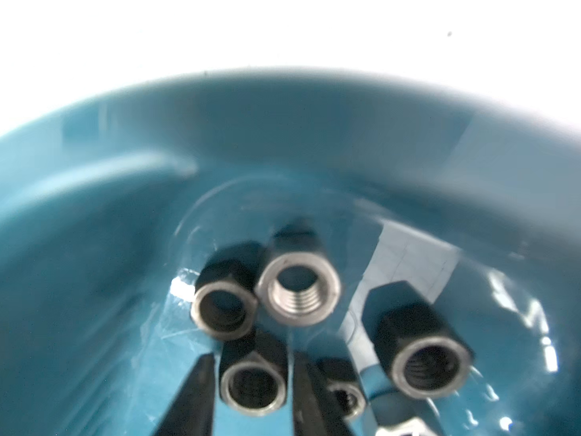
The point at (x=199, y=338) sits 3.7 inches from the camera.
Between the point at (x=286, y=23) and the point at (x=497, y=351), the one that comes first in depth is the point at (x=286, y=23).
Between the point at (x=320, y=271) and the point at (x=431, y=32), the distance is 2.6 inches.
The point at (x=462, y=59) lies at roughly 3.1 inches from the camera.
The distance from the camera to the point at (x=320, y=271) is 3.1 inches.
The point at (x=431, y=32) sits 3.0 inches from the camera.
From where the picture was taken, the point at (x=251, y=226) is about 3.4 inches away.
